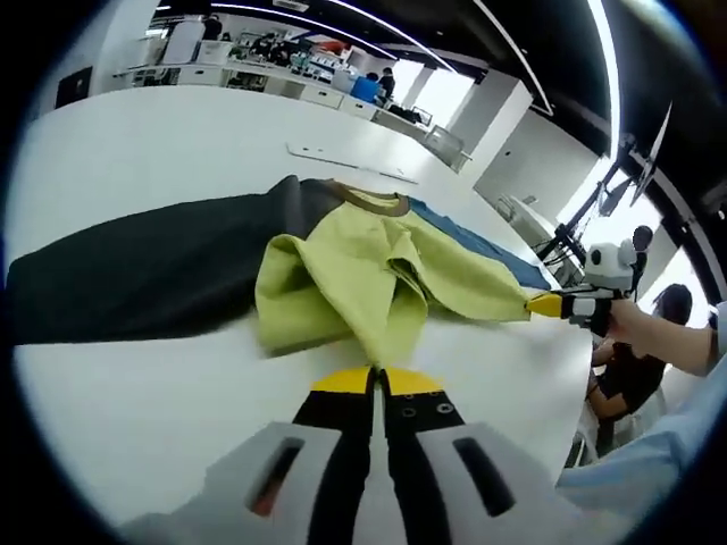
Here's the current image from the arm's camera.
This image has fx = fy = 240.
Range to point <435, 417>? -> 6.9 cm
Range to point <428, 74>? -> 457.7 cm
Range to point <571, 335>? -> 38.8 cm
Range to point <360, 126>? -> 72.5 cm
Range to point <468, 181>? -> 417.6 cm
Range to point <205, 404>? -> 8.7 cm
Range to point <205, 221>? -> 16.6 cm
